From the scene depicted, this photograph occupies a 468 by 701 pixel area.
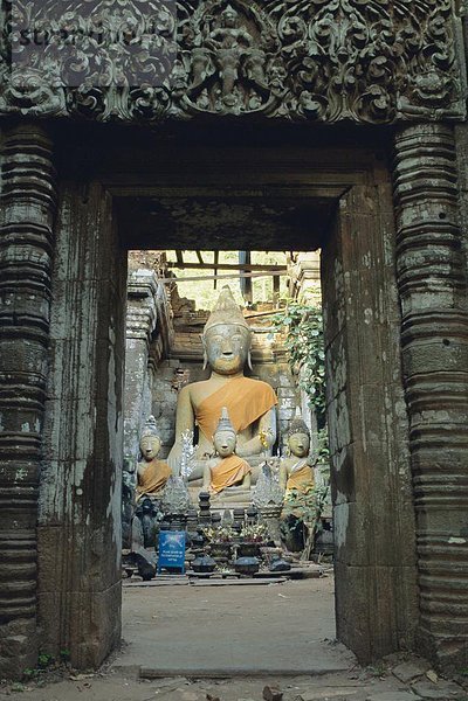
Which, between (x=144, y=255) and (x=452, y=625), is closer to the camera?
(x=452, y=625)

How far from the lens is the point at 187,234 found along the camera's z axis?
6004mm

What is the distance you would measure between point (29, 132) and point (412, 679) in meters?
4.16

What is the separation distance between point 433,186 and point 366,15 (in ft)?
4.26

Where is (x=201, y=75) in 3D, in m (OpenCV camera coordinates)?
(-0.22, -1.87, 4.82)

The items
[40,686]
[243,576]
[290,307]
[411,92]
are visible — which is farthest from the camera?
[290,307]

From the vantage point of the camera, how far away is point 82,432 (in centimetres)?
472

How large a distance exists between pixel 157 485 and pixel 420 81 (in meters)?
11.0

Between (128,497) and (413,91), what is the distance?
9.44 meters

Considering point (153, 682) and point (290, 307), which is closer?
point (153, 682)

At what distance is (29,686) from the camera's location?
404 centimetres

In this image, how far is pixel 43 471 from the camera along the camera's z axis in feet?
15.2

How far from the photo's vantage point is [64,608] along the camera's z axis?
14.6ft

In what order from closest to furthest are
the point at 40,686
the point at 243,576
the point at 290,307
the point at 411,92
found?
1. the point at 40,686
2. the point at 411,92
3. the point at 243,576
4. the point at 290,307

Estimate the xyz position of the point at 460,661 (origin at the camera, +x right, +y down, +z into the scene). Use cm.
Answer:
(128, 177, 403)

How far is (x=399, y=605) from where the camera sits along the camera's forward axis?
176 inches

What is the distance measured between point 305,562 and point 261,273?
7.78 meters

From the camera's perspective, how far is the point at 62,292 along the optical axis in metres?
4.95

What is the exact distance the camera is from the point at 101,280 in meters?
4.98

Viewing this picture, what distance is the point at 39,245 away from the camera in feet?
15.5

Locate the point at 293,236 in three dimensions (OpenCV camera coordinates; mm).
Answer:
(502, -968, 6043)

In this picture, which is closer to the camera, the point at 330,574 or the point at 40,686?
the point at 40,686

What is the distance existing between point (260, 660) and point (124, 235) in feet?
11.1
